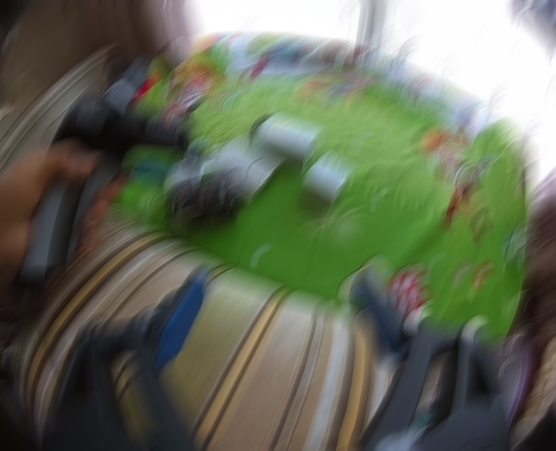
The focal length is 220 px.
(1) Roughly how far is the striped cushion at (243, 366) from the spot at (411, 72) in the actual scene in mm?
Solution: roughly 759 millimeters
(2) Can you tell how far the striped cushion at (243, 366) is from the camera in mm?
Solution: roughly 125 millimeters
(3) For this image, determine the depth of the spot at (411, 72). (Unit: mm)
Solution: roughly 439 millimeters
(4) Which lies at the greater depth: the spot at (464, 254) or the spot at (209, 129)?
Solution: the spot at (209, 129)
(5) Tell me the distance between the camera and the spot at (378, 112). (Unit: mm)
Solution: roughly 392 millimeters
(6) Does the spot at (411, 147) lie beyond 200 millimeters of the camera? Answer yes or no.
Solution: yes
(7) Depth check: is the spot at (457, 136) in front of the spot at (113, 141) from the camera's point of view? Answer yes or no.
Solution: no
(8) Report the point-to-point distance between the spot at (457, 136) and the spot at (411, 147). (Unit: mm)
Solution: roughly 193 millimeters
